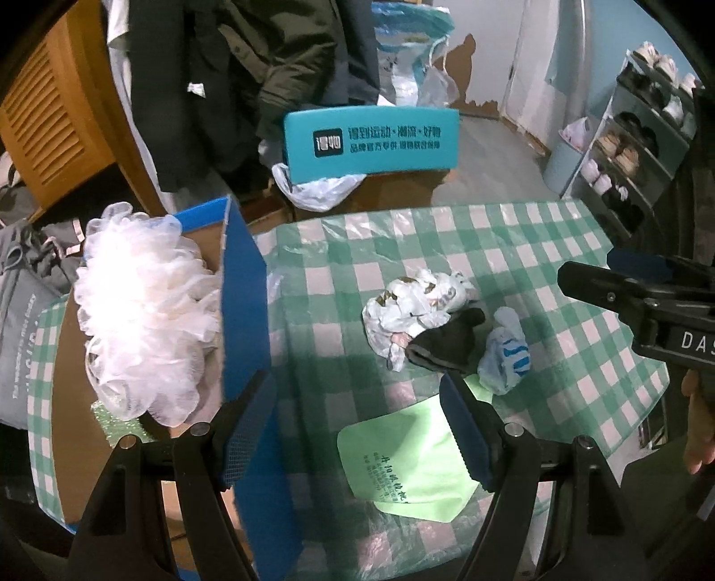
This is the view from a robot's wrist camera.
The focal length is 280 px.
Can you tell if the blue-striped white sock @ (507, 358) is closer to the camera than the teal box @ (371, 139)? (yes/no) Yes.
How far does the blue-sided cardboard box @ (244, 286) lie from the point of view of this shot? It's roughly 21cm from the lens.
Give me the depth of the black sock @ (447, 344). The camera is 24cm from the black sock @ (447, 344).
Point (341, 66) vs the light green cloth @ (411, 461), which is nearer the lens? The light green cloth @ (411, 461) is the nearer one.
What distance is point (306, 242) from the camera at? Depth: 31cm.
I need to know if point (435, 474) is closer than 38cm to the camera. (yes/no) Yes.
